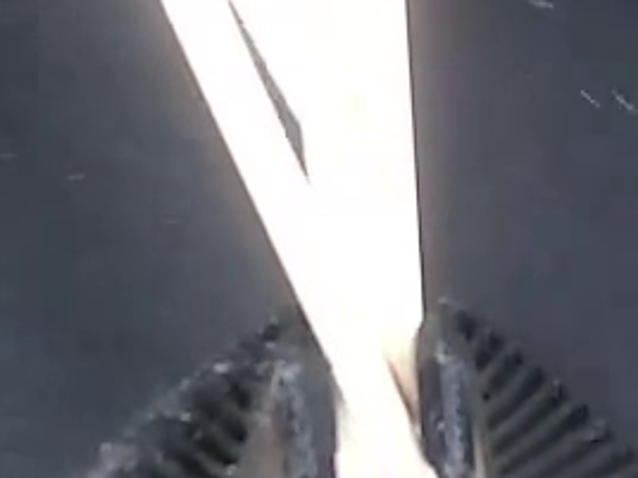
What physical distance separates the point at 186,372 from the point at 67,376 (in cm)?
1.9

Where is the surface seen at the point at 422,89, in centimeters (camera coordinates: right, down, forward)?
(1.8, -2.7, 18.9)

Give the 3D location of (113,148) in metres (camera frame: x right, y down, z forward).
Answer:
(-0.032, -0.014, 0.172)

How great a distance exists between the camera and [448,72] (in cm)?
19.0

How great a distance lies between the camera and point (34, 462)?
179 mm

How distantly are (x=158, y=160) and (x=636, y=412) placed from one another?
0.383 ft

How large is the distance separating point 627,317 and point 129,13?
11.7cm

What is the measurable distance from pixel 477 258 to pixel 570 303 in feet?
0.081

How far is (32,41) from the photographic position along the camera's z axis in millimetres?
163

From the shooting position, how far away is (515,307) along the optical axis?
0.680 ft

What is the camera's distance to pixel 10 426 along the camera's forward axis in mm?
177

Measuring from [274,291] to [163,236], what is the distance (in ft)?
0.072

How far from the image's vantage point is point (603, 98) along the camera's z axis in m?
0.204

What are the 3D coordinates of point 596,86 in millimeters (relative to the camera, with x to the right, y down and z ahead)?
(53, -29, 203)

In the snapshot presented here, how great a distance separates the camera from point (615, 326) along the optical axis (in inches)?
8.60

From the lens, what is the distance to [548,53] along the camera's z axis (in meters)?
0.197

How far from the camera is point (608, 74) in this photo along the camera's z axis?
0.665ft
